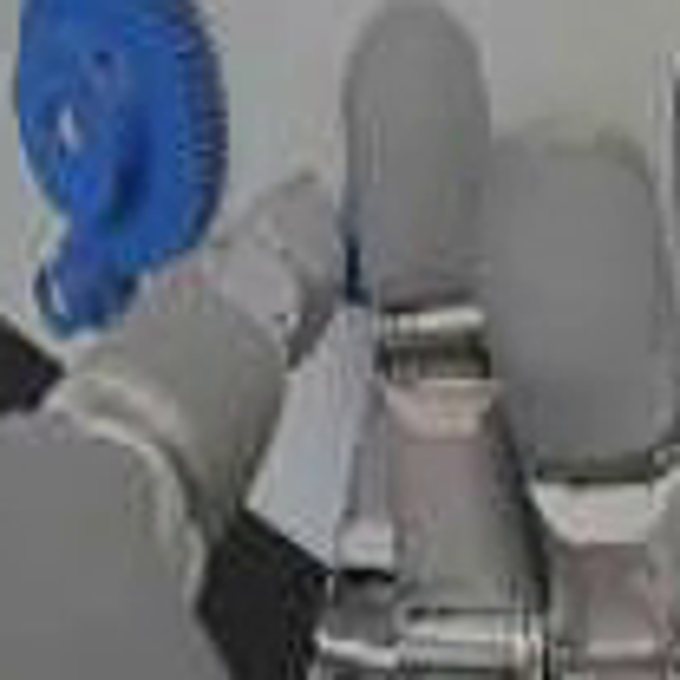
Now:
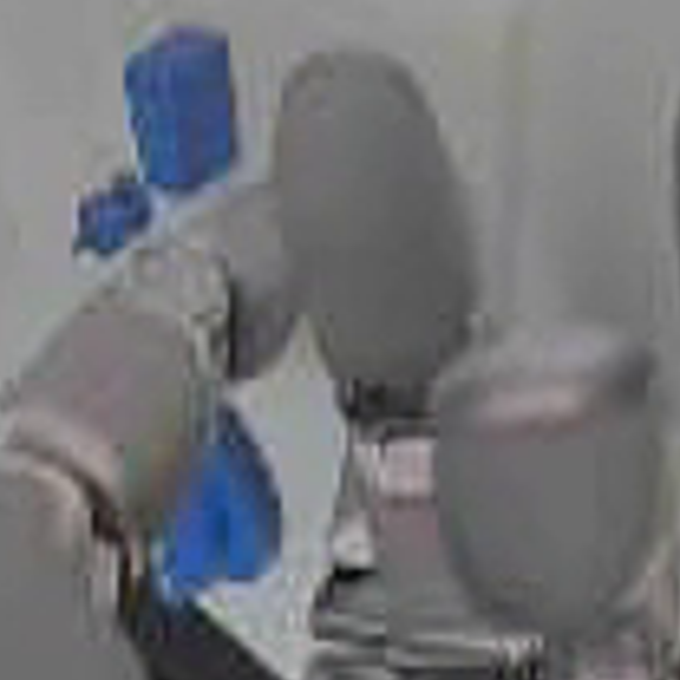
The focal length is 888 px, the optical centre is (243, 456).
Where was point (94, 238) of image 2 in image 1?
out of view
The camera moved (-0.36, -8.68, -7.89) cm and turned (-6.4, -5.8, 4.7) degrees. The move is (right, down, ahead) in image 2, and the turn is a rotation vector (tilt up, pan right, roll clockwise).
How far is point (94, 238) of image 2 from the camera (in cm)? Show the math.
In image 1: out of view, so can't triangulate
Depth by eye ~ 21.5 cm
